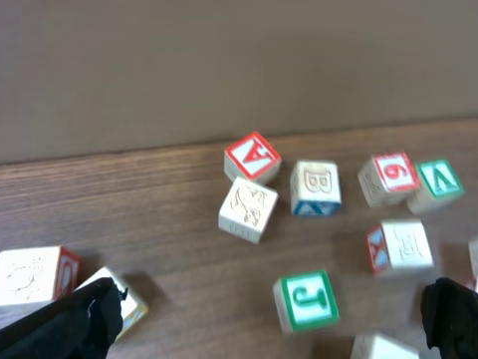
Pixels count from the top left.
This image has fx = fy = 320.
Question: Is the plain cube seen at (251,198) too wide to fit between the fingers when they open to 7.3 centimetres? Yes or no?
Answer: no

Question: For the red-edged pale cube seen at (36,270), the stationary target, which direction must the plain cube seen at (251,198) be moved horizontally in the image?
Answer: left

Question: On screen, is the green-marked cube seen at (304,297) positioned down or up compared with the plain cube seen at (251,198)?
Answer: down

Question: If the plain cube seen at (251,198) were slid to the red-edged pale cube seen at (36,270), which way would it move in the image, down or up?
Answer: down

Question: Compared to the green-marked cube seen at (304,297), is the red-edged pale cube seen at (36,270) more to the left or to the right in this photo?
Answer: left

